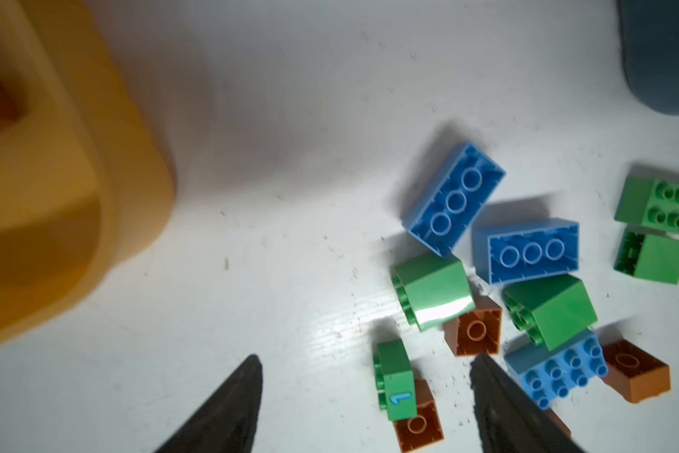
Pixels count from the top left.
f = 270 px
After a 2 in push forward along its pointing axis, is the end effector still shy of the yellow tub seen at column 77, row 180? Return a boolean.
true
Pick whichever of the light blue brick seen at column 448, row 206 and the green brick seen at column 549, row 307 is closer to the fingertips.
light blue brick
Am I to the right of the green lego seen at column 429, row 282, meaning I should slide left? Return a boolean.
false
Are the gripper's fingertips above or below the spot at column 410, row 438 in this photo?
above
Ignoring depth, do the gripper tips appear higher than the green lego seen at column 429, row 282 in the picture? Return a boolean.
false
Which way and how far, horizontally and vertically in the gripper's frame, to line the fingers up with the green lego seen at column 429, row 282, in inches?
2 right; 1 down
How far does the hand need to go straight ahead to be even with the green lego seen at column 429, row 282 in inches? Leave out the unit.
3
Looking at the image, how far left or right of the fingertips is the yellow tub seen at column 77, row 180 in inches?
7 left
